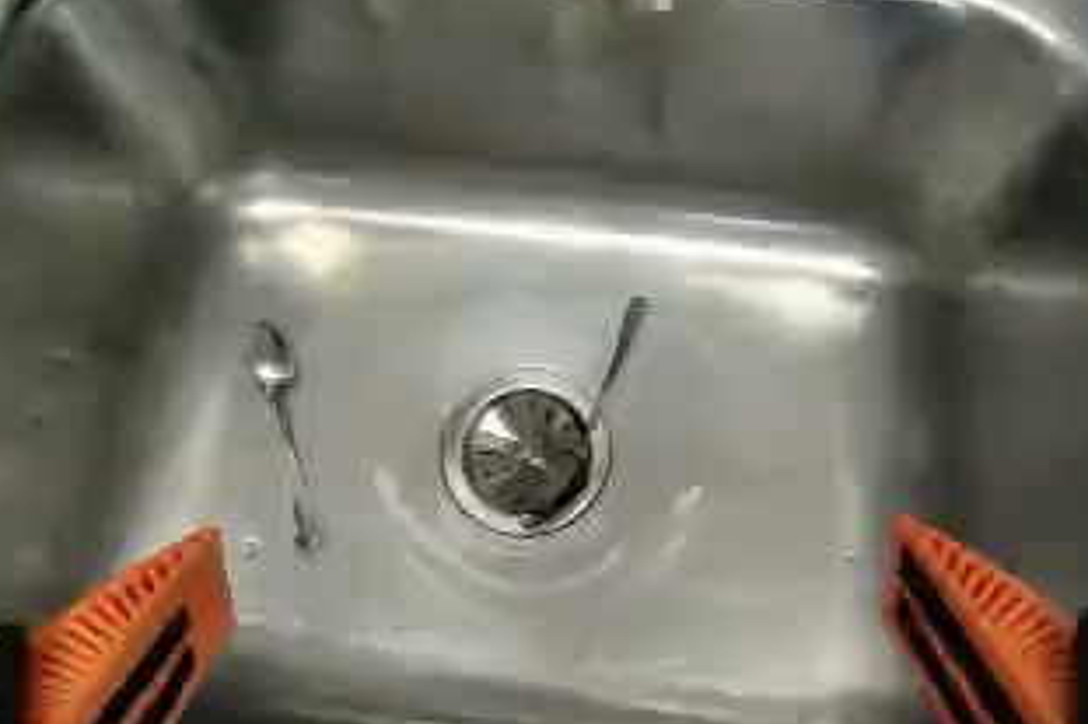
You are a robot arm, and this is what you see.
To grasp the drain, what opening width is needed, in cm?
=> about 10.6 cm
